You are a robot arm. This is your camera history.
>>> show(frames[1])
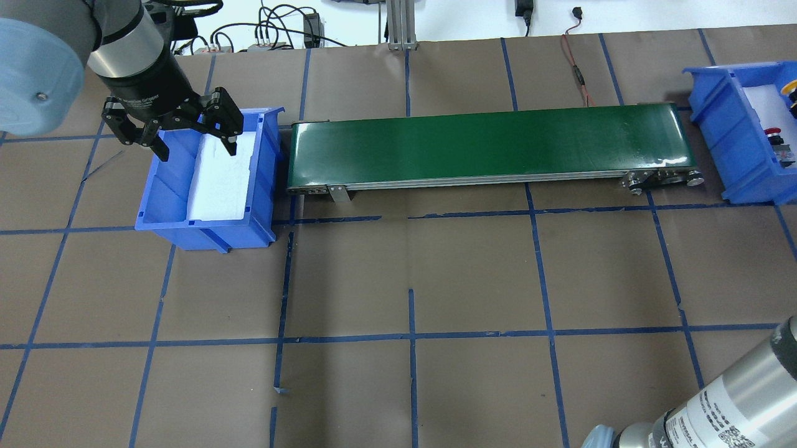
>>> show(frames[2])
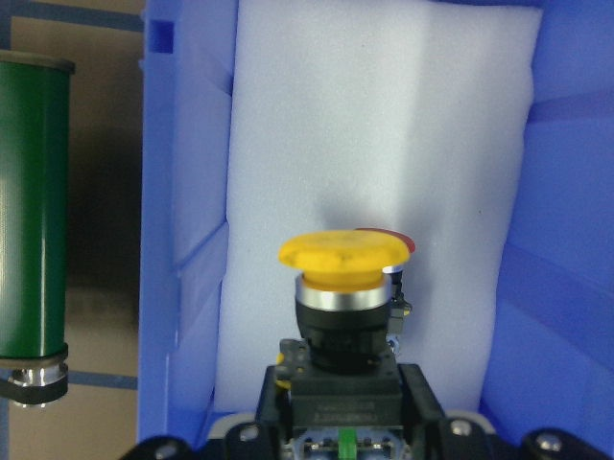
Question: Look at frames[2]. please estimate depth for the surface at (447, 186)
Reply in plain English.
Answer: The surface at (447, 186) appears at a camera distance of 270 millimetres.

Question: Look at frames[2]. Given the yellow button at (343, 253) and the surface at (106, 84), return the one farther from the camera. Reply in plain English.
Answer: Between the yellow button at (343, 253) and the surface at (106, 84), the one lying at greater depth is the surface at (106, 84).

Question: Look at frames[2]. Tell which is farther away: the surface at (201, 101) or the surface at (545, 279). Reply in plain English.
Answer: Ranking the surface at (201, 101) and the surface at (545, 279) by depth, the farther comes out as the surface at (545, 279).

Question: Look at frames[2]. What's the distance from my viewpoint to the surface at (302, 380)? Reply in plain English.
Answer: Seen from the camera, the surface at (302, 380) lies at a depth of 133 millimetres.

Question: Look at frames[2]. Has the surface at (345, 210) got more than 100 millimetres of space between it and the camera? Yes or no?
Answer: Yes

